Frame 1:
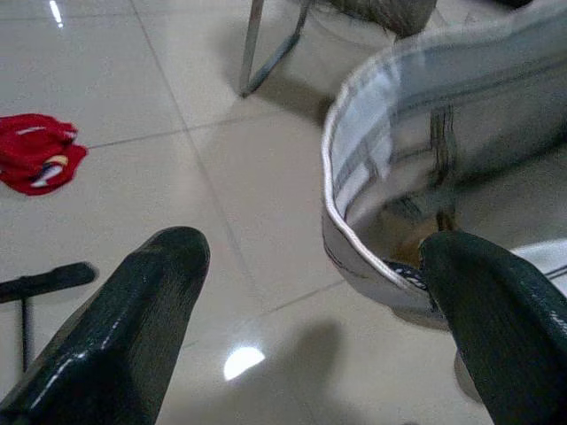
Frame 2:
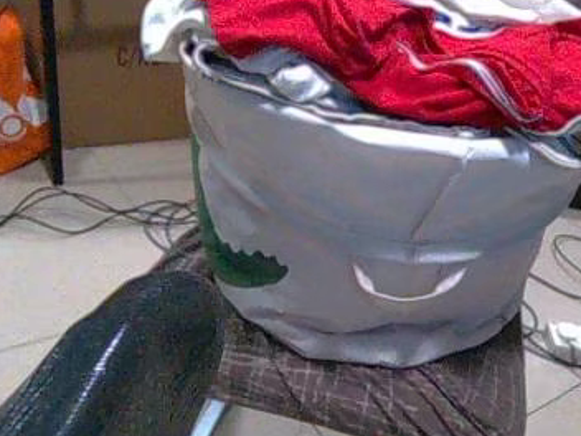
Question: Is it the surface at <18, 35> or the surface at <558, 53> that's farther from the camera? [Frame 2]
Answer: surface at <18, 35>

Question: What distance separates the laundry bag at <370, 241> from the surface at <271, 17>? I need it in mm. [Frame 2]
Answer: 189

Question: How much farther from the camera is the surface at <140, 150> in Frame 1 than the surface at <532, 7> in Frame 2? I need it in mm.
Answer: 277

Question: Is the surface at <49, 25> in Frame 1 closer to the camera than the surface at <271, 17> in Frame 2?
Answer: no

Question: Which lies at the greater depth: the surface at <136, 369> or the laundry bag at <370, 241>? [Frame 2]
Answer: laundry bag at <370, 241>

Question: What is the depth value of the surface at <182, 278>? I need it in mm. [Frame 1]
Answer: 81

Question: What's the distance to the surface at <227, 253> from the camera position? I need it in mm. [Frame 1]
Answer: 847

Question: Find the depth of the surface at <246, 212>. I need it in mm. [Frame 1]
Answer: 910

